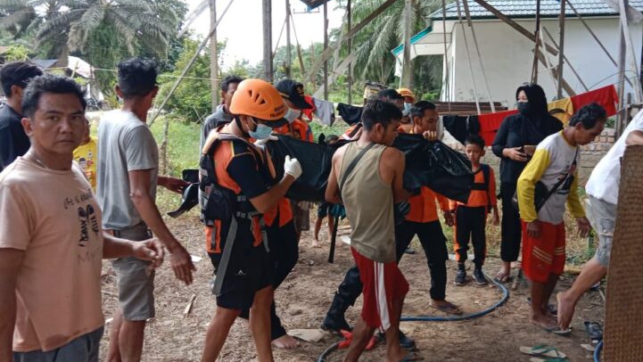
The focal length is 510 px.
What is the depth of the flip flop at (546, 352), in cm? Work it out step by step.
Edges: (519, 347), (566, 355)
Real span ≈ 35.1 cm
Span in the image = √((566 - 519)² + (355 - 347)²) = 48 px
Depth = focal length × real span / span in the image = 510 × 35.1 / 48 = 372.9 cm
